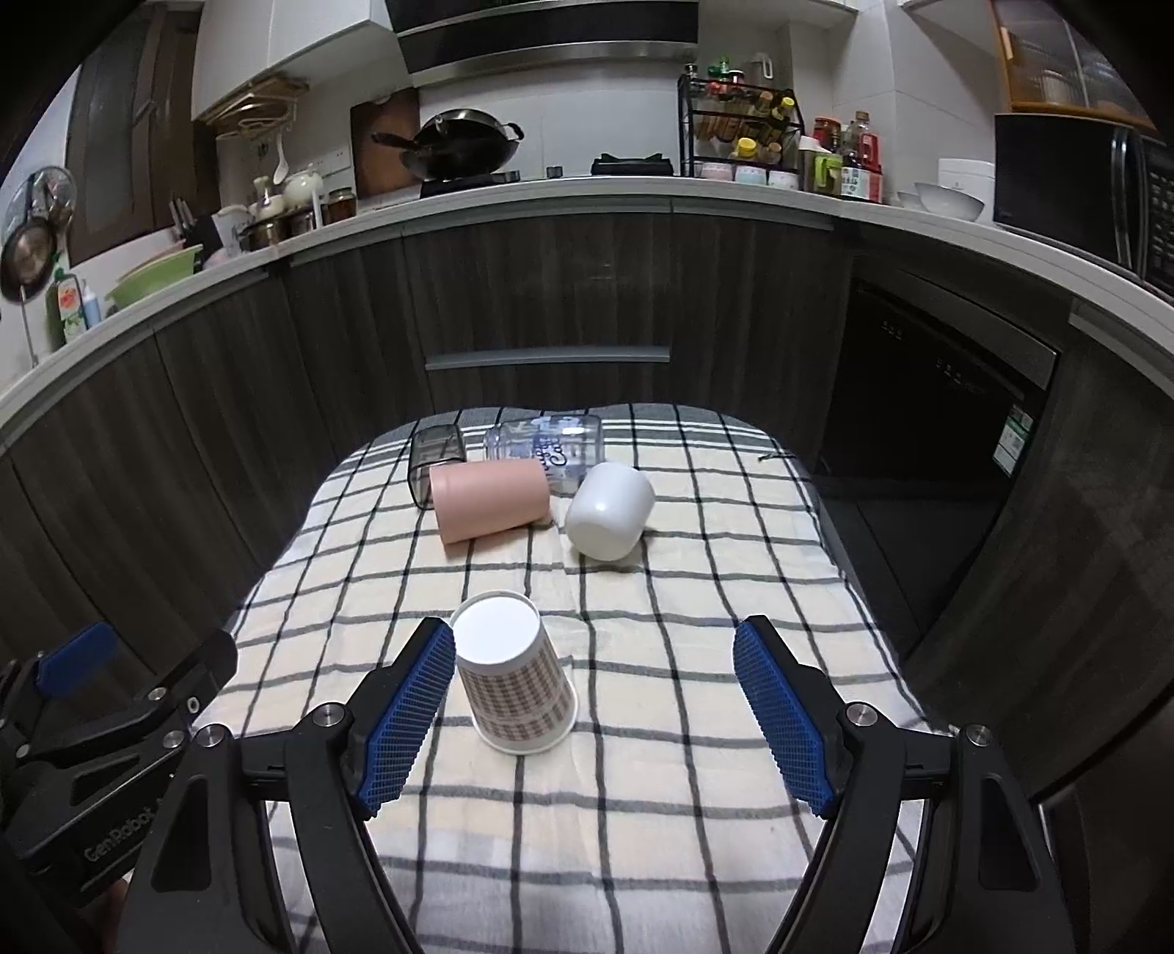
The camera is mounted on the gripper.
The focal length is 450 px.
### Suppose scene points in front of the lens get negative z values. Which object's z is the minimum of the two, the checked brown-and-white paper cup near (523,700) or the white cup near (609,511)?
the white cup

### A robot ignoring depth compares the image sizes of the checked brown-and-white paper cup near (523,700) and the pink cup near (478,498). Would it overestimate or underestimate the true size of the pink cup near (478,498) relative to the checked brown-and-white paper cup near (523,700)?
underestimate

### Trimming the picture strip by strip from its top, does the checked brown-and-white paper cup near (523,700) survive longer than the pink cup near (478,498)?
yes

